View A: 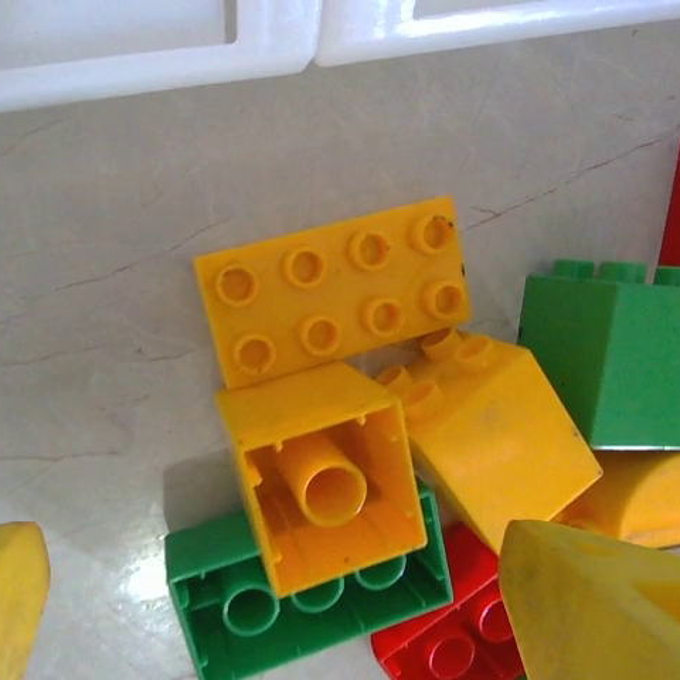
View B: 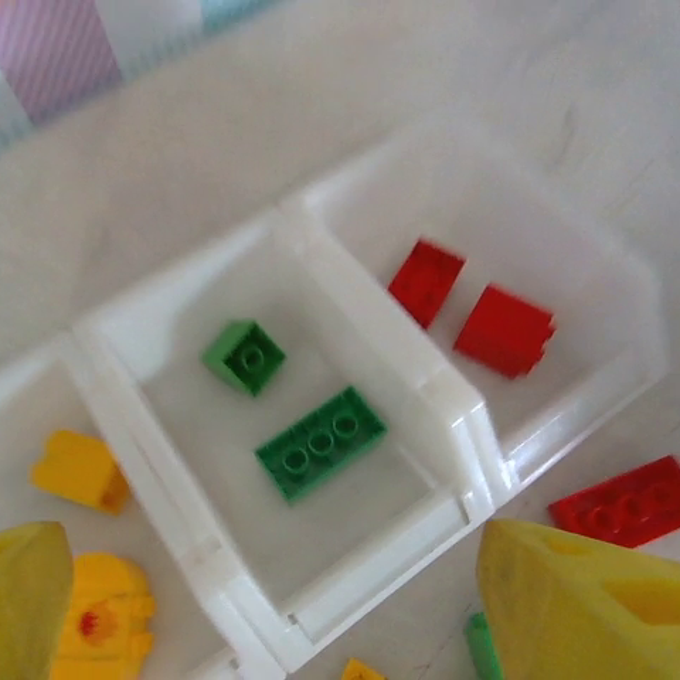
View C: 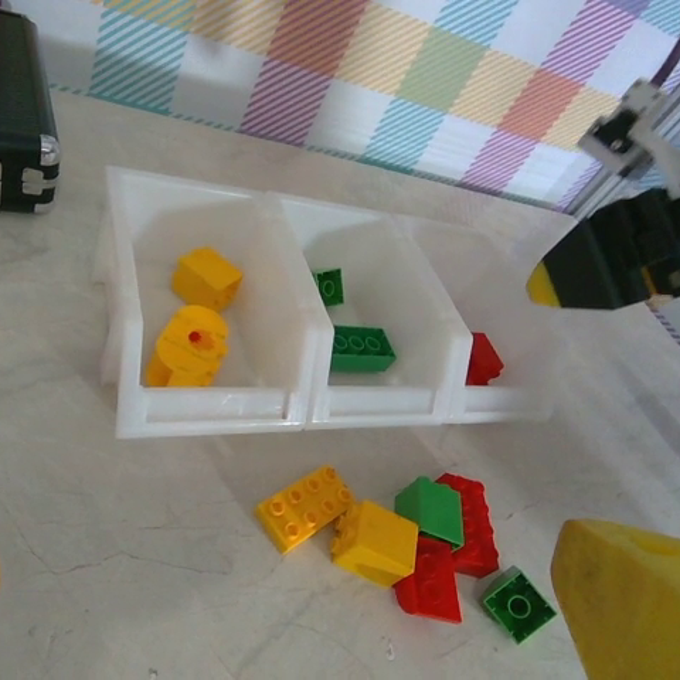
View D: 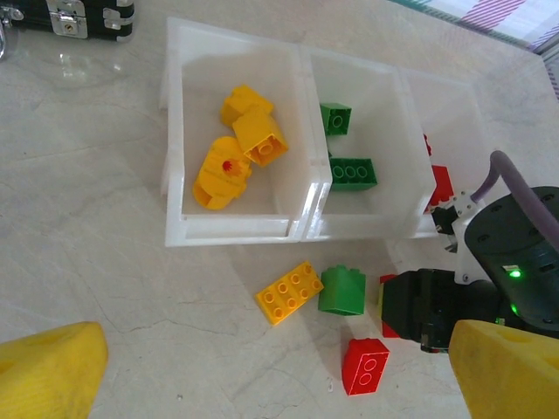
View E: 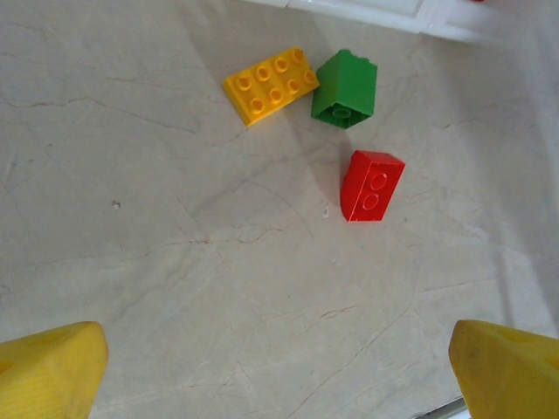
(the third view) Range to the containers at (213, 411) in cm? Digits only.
33.2
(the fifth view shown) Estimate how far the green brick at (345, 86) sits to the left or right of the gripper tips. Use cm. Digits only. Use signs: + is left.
-4.6
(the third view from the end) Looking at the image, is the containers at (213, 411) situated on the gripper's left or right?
left
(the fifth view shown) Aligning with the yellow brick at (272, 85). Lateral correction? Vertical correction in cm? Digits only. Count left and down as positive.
(0.2, -4.8)
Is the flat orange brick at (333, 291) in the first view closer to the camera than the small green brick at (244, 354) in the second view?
Yes.
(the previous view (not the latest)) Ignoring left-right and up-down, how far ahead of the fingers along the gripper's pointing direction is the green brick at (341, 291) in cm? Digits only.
18.3
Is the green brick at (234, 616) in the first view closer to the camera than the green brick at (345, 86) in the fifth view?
Yes.
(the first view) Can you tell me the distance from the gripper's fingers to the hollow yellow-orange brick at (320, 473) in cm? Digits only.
2.0
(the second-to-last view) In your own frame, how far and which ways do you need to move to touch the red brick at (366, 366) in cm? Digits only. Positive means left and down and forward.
(-8.3, 19.1, 14.9)
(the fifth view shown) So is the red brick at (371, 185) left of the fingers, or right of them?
right
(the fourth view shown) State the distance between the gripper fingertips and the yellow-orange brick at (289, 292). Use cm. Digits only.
22.9
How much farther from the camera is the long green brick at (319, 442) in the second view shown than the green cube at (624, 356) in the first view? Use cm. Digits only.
16.9
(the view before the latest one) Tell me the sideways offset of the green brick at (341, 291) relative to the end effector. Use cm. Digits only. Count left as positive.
-6.2
